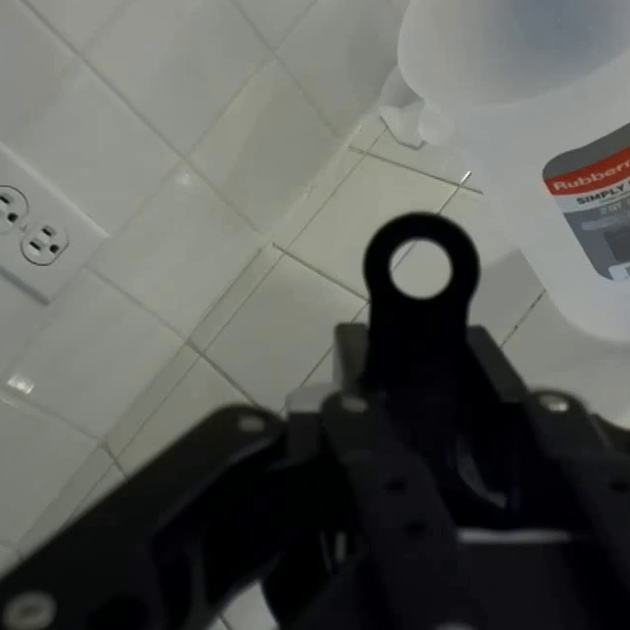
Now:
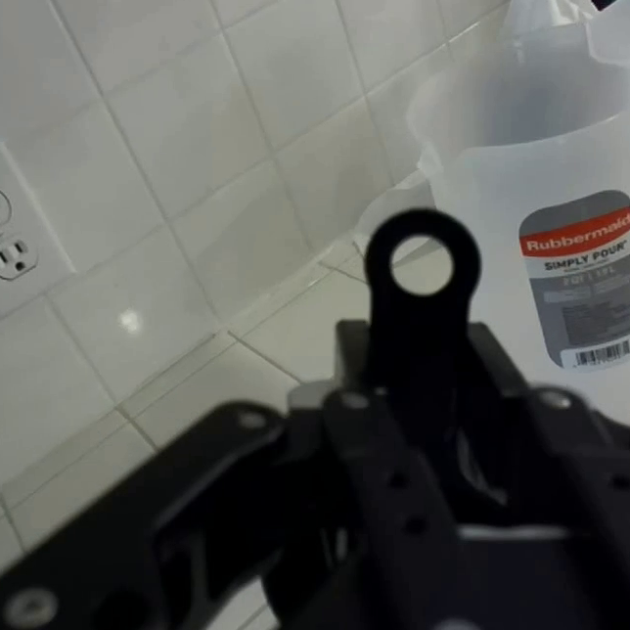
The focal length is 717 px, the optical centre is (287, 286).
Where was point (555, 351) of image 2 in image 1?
[602, 268]
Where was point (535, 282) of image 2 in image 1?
[570, 215]
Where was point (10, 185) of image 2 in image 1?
[18, 177]
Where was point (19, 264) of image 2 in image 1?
[52, 247]
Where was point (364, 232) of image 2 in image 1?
[389, 105]
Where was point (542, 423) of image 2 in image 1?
on the gripper
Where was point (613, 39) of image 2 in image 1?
out of view
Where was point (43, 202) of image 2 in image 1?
[55, 180]
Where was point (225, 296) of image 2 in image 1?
[261, 210]
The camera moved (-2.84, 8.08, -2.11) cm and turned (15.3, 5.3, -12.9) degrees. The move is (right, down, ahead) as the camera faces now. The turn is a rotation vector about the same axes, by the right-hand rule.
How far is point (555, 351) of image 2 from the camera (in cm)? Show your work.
Same point in image 1: (602, 268)
Lens distortion: small
Corrected for the turn = (602, 268) rotated by (-15.3, -5.3, 12.9) degrees = (512, 524)
Disparity in y = 524 − 351 = 173 px
Pixels from centre = 524 − 286 = 238 px
Depth = (focal length × move down − pixels from centre × move ahead) / disparity = (717 × 8.08 − 238 × (-2.11)) / 173 = (5793.36 − (-502.18)) / 173 = 6295.54 / 173 = 36.4 cm
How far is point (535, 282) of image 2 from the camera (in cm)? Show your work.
Same point in image 1: (570, 215)
Lens distortion: small
Corrected for the turn = (570, 215) rotated by (-15.3, -5.3, 12.9) degrees = (488, 463)
Disparity in y = 463 − 282 = 181 px
Pixels from centre = 463 − 286 = 177 px
Depth = (focal length × move down − pixels from centre × move ahead) / disparity = (717 × 8.08 − 177 × (-2.11)) / 181 = (5793.36 − (-373.47)) / 181 = 6166.83 / 181 = 34.1 cm
